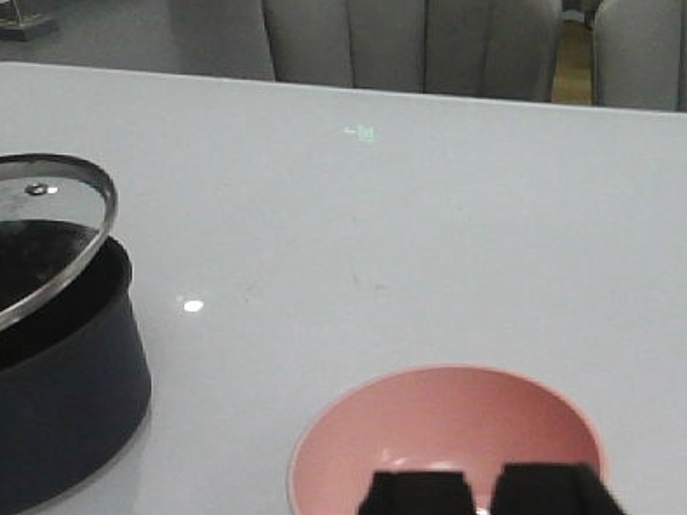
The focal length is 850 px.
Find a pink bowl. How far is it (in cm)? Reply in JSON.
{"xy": [442, 418], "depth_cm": 42.1}
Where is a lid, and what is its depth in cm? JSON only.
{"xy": [40, 209], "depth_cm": 45.0}
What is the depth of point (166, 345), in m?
0.543
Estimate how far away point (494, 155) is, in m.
0.793
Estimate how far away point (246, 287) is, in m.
0.602
